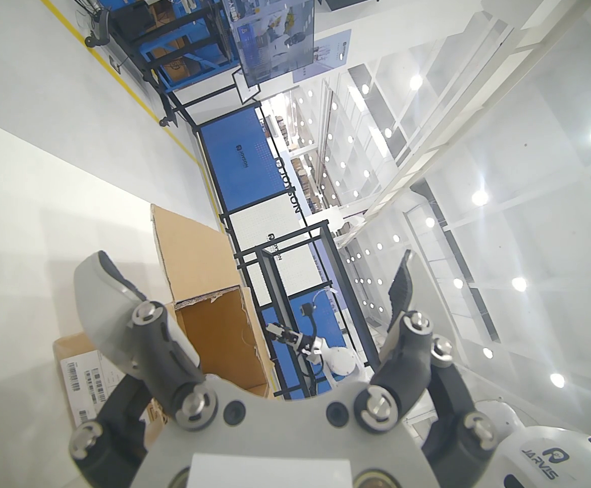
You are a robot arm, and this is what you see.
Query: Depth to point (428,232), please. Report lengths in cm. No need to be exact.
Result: Roughly 551 cm.
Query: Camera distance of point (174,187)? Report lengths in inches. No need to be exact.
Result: Approximately 94 in.
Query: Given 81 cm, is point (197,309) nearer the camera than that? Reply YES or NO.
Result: YES
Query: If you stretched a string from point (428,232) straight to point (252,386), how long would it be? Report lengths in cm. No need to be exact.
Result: 590 cm or so.
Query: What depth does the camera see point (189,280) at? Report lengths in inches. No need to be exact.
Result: Looks like 12 in.
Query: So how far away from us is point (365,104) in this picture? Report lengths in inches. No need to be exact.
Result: Looks like 189 in.
